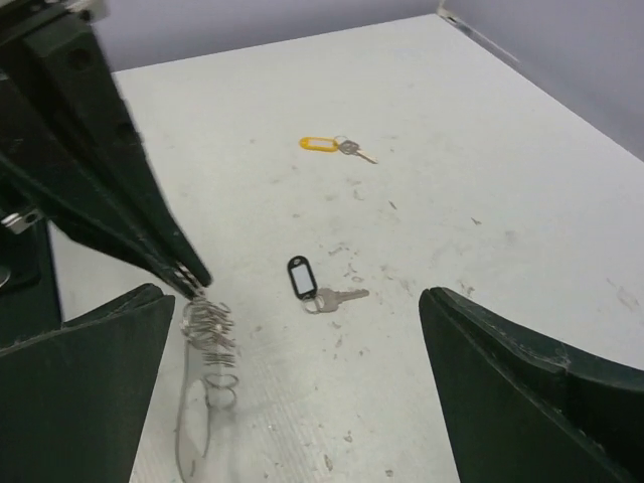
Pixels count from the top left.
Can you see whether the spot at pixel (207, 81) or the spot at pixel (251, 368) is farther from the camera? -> The spot at pixel (207, 81).
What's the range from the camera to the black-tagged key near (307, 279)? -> 16 in.
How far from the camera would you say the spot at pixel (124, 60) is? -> 26 in.
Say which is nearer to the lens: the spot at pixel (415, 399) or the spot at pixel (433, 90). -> The spot at pixel (415, 399).
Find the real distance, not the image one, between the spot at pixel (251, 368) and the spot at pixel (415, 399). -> 5 in.
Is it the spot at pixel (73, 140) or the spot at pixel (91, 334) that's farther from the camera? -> The spot at pixel (73, 140).
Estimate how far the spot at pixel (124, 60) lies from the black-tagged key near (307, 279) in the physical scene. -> 19 in.
